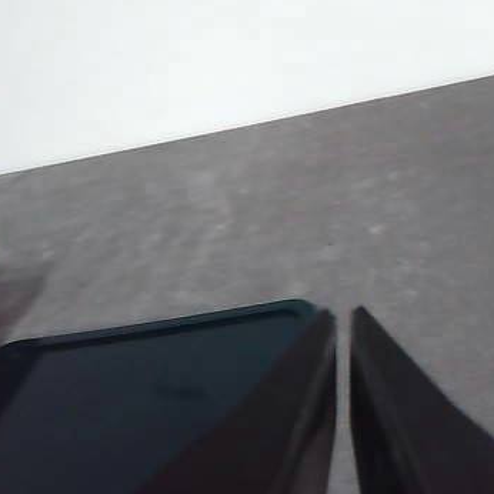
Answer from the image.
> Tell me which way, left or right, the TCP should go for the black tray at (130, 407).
That's left.
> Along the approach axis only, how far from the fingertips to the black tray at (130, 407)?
22.8 centimeters from the fingertips.
